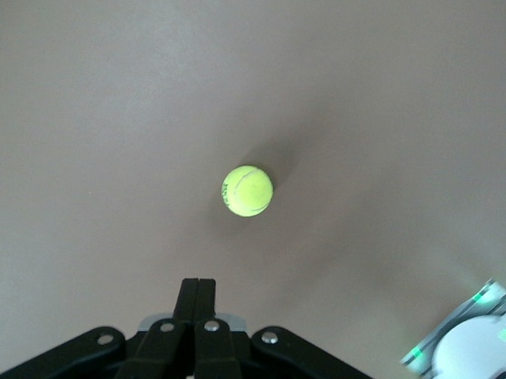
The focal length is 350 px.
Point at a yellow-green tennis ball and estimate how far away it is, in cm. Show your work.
Pixel: (248, 187)
Endpoints: (229, 208), (265, 173)
Apparent size = √((265 − 229)² + (208 − 173)²) = 50 px
Actual size ≈ 6.4 cm
Distance = focal length × actual size / apparent size = 350 × 6.4 / 50 = 44.8 cm
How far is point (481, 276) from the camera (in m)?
0.55
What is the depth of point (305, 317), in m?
0.55
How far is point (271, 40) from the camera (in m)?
0.46
